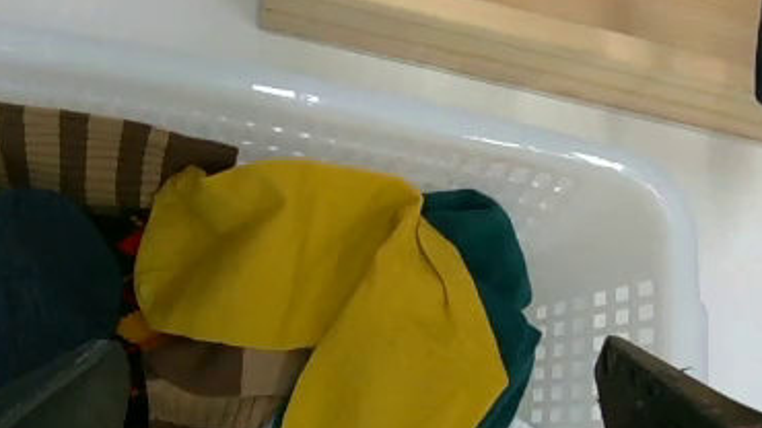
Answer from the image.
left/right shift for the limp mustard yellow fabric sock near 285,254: Left by 2.8 cm
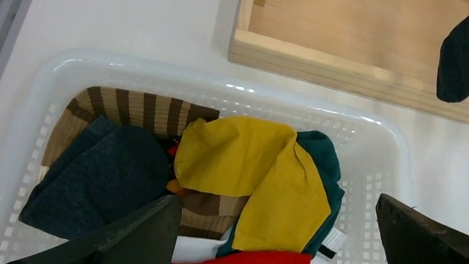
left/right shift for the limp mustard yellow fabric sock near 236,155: Left by 3.7 cm
